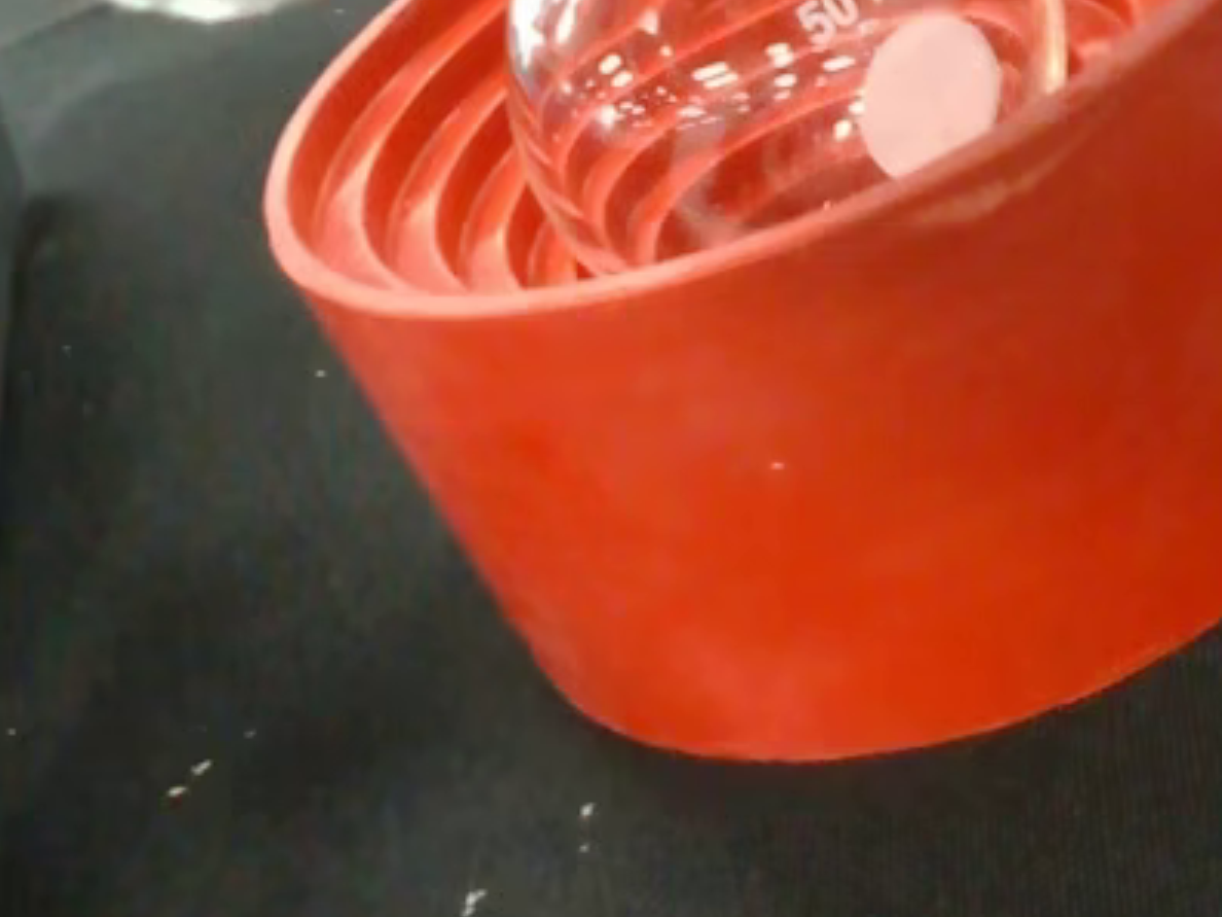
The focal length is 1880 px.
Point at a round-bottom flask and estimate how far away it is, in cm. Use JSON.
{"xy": [766, 20], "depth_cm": 15.1}
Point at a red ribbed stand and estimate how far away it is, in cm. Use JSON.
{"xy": [884, 473], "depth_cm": 13.9}
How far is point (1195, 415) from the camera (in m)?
0.143
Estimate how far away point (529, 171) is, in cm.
17.0
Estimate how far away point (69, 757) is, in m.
0.204
